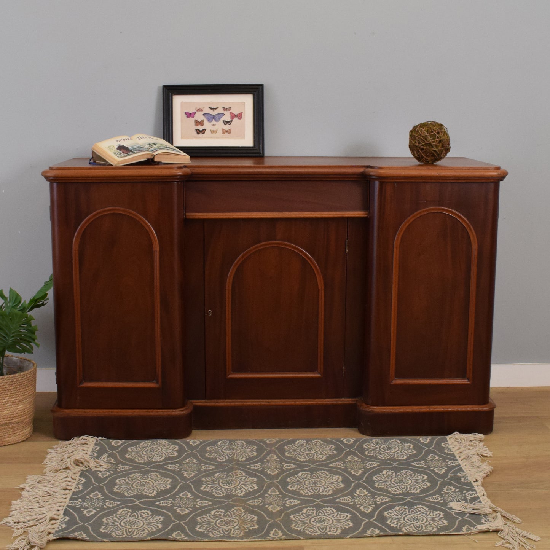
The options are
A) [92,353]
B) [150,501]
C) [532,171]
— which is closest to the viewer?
[150,501]

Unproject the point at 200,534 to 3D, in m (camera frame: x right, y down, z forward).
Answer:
(-0.20, 0.68, 1.76)

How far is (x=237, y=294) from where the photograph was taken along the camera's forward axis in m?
2.33

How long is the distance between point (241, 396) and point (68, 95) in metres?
1.33

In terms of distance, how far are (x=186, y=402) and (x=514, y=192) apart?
1.54 m

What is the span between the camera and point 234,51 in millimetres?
2562

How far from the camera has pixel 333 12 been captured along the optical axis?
8.35 ft

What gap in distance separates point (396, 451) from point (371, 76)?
1.41 metres

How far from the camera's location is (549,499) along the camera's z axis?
6.33 ft

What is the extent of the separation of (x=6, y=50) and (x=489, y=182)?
184cm

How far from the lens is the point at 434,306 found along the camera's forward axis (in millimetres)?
2291

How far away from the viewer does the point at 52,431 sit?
2.38 metres

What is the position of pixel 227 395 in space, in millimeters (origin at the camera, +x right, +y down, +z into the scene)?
(-170, 430, 2389)

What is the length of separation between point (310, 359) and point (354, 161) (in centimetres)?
74

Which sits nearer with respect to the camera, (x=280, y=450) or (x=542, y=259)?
(x=280, y=450)

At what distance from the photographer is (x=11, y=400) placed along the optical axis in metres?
2.25

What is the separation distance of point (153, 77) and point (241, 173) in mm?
664

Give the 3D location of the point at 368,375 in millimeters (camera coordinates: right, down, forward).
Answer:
(325, 349, 2328)

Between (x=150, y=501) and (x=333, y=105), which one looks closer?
(x=150, y=501)

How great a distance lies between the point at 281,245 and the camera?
2.30 m

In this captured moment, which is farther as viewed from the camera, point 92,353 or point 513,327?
point 513,327

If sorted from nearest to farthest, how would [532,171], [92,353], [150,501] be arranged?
[150,501] < [92,353] < [532,171]

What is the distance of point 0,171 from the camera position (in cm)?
262
